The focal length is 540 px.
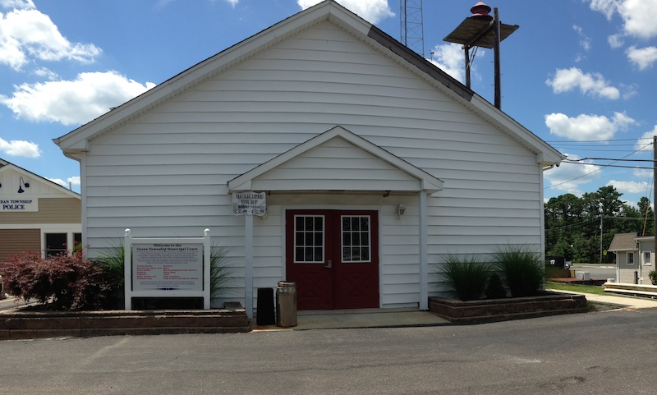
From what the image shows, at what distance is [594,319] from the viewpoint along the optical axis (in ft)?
33.0

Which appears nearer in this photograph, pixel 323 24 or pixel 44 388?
pixel 44 388

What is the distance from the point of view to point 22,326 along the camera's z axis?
880 cm

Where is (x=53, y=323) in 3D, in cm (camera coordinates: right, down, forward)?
(-448, 205, 880)

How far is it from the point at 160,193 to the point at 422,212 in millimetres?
5348

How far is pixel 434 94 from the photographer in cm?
1230

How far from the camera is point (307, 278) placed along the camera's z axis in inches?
439

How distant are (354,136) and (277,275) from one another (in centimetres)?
322

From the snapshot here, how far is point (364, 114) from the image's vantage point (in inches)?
468

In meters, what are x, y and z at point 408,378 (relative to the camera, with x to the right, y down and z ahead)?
(0.92, 2.08, 6.20)

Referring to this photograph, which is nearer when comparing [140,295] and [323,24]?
[140,295]

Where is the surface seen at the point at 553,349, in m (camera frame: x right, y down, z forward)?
(3.19, 2.16, 7.66)

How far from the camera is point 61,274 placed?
30.1 feet

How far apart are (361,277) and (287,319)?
240 centimetres

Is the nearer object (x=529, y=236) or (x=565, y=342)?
(x=565, y=342)

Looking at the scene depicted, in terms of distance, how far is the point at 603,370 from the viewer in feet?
21.2

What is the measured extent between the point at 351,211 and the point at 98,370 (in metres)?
6.12

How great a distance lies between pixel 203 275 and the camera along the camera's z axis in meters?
9.66

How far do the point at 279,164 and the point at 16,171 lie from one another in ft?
55.6

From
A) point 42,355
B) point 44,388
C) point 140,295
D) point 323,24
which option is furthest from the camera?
point 323,24

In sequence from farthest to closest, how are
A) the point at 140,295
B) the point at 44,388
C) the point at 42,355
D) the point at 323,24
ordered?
the point at 323,24
the point at 140,295
the point at 42,355
the point at 44,388

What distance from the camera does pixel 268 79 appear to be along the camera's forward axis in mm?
11453

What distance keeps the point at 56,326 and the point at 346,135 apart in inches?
240
